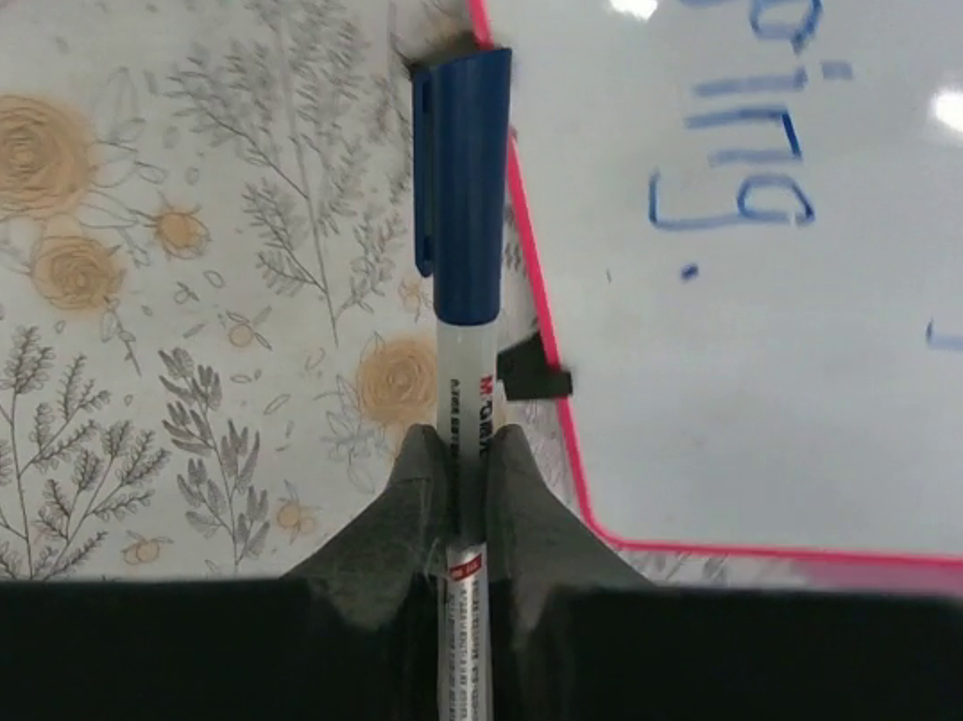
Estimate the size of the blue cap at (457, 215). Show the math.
Real span ≈ 4.3 cm
Edge pixels: (455, 324), (462, 58)
Span in the image = √((462 − 455)² + (324 − 58)²) = 266 px
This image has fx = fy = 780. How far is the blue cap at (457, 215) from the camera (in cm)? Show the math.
Distance = focal length × real span / span in the image = 780 × 4.3 / 266 = 12.6 cm
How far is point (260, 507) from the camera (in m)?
0.340
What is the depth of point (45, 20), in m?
0.246
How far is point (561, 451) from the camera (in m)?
0.418
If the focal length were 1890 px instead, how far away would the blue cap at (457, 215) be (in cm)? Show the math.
Distance = focal length × real span / span in the image = 1890 × 4.3 / 266 = 30.6 cm
